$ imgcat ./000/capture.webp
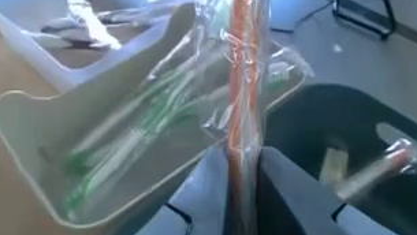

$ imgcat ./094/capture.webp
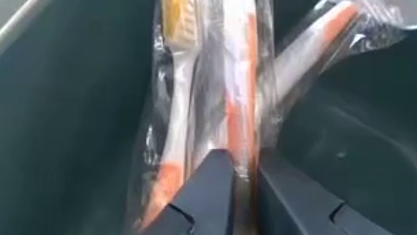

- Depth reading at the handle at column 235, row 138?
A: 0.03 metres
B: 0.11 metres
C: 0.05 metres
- B
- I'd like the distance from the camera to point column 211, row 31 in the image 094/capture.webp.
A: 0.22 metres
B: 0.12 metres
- B
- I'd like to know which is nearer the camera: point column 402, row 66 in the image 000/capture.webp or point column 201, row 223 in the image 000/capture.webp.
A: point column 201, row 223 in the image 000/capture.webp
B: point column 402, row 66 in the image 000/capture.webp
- A
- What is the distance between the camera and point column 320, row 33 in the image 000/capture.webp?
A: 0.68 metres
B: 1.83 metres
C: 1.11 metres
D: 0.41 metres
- B
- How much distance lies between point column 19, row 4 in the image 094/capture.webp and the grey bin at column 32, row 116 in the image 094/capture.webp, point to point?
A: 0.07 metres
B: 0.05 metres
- B
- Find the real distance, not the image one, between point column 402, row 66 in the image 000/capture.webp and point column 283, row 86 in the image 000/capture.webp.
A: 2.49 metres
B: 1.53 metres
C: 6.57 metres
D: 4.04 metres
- B
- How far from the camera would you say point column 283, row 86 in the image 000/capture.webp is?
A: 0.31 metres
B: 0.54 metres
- A
